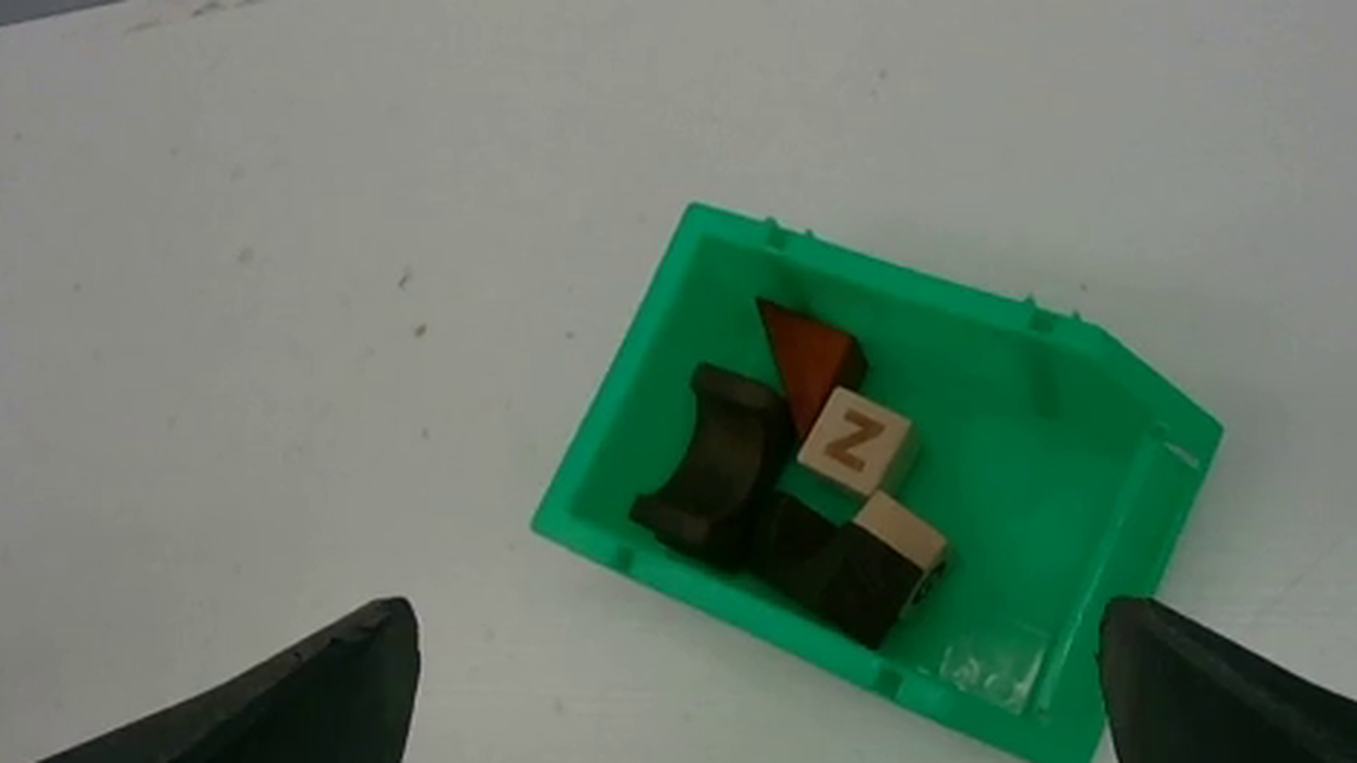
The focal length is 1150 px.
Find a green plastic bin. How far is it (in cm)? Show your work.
Position in the image: (1062, 462)
Endpoints: (624, 340), (1152, 588)
Apparent span = √((1152 − 624)² + (588 − 340)²) = 583 px
True span ≈ 18.7 cm
Depth = focal length × true span / apparent span = 1150 × 18.7 / 583 = 36.9 cm
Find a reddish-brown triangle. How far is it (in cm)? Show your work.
Position in the image: (819, 355)
Endpoints: (777, 370), (860, 345)
Apparent span = √((860 − 777)² + (370 − 345)²) = 87 px
True span ≈ 3.0 cm
Depth = focal length × true span / apparent span = 1150 × 3.0 / 87 = 39.7 cm
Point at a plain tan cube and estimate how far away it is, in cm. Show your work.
Position in the image: (856, 448)
Endpoints: (818, 422), (905, 468)
Apparent span = √((905 − 818)² + (468 − 422)²) = 98 px
True span ≈ 3.4 cm
Depth = focal length × true span / apparent span = 1150 × 3.4 / 98 = 39.9 cm
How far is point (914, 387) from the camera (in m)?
0.411
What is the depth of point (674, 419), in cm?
39.1
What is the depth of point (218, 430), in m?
0.494
